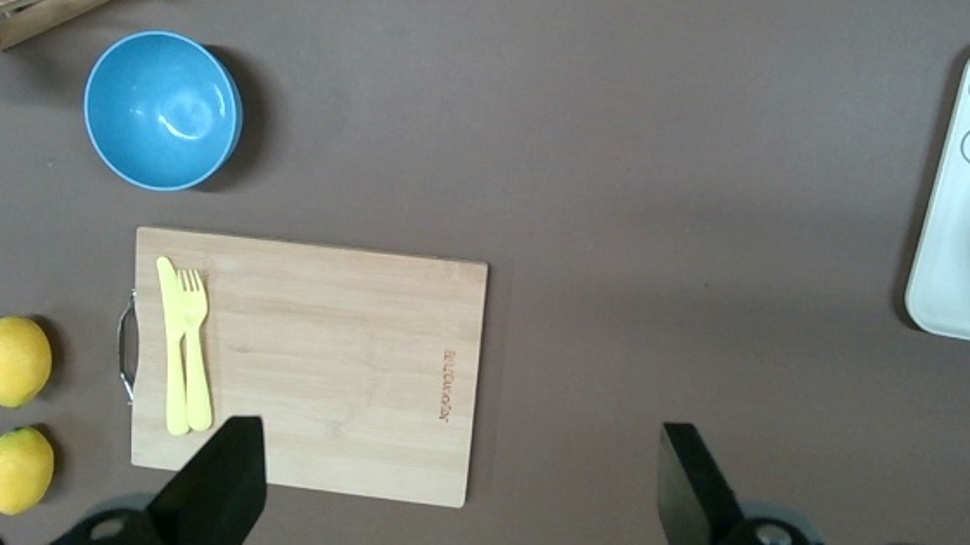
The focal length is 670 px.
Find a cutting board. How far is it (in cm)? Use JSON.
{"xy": [339, 345], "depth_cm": 62.8}
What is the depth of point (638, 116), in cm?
60.2
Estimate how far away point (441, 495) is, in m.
0.64
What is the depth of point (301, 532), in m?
0.66
